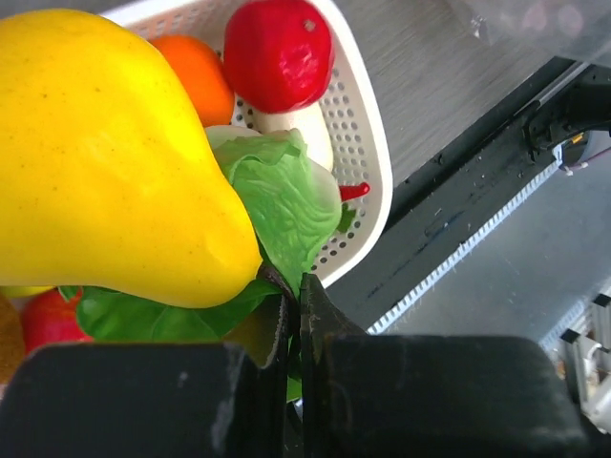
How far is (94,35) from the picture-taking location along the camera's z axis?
0.090 metres

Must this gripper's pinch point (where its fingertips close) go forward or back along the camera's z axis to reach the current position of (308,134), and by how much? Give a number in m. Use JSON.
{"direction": "forward", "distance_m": 0.162}

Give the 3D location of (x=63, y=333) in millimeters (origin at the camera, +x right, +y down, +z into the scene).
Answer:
(-168, 71, 257)

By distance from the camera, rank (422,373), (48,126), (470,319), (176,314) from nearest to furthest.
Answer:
(422,373) < (48,126) < (176,314) < (470,319)

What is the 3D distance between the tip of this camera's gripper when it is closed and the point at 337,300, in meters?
0.315

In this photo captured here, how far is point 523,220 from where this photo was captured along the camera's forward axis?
23.19 inches

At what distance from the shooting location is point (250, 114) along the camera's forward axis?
315 millimetres

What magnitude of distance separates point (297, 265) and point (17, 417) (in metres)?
0.108

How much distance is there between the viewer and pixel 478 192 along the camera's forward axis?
0.518 metres

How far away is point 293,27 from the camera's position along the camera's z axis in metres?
0.223

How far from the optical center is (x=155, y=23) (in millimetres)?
226

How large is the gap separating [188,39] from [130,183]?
0.199 m

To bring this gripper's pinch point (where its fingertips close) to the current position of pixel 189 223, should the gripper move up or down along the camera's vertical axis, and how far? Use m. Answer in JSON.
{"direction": "up", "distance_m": 0.020}

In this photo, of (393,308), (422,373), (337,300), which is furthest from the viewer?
(393,308)

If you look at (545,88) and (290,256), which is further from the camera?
(545,88)

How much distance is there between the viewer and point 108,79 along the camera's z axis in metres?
0.089

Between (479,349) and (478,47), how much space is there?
0.509m

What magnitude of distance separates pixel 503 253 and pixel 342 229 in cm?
36.7

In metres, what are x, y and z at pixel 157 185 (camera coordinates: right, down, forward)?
(-0.039, -0.012, 0.097)

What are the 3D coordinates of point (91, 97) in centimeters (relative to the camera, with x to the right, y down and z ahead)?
(-5.1, -3.2, 8.8)

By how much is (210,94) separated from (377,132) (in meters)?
0.135

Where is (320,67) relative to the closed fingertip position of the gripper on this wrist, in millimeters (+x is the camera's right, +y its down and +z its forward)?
(12, -122, 87)

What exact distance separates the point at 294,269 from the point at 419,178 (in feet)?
1.271

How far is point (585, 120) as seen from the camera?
1.697 feet

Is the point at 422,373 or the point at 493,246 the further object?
the point at 493,246

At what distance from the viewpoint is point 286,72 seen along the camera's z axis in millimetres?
227

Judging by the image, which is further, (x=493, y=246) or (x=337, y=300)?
(x=493, y=246)
